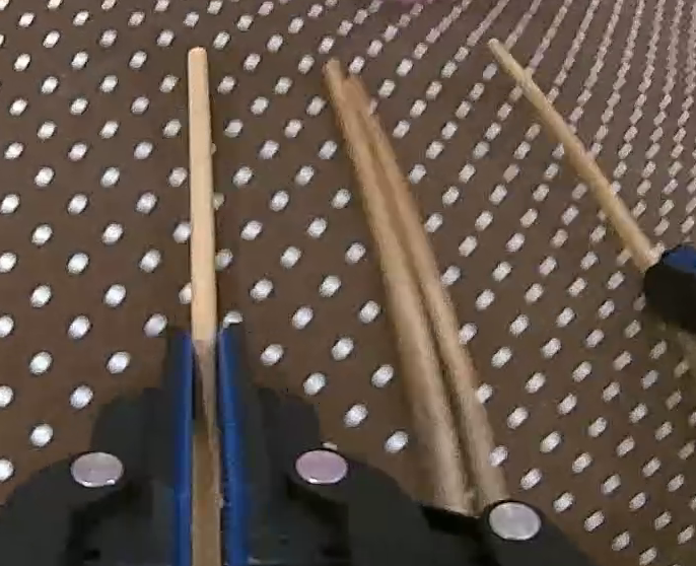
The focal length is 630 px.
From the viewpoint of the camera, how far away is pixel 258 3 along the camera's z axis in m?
0.189

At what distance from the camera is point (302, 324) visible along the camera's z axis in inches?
5.83

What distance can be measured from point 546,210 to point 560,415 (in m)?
0.064

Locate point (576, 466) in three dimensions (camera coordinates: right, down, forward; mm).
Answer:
(61, 48, 152)

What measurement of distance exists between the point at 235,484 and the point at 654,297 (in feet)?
0.471

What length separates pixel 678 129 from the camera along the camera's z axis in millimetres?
234

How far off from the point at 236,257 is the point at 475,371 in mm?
66

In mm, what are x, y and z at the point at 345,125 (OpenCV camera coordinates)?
(0, -44, 172)

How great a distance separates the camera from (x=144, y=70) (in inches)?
6.40

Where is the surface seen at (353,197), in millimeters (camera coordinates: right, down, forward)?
(2, -23, 166)

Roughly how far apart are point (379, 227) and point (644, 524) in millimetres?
112

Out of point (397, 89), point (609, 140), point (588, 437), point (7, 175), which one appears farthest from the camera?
point (609, 140)

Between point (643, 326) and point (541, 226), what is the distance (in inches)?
1.82

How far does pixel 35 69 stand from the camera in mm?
151

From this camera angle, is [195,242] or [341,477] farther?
[195,242]

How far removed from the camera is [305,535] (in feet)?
0.247

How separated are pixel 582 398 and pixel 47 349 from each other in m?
0.135

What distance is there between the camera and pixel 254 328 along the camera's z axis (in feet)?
0.462

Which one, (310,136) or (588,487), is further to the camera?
(310,136)

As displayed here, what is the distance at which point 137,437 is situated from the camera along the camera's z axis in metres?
0.087

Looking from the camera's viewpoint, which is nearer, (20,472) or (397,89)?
(20,472)

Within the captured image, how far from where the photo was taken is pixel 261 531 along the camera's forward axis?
74 mm

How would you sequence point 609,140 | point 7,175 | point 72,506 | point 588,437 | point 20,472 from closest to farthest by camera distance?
1. point 72,506
2. point 20,472
3. point 7,175
4. point 588,437
5. point 609,140
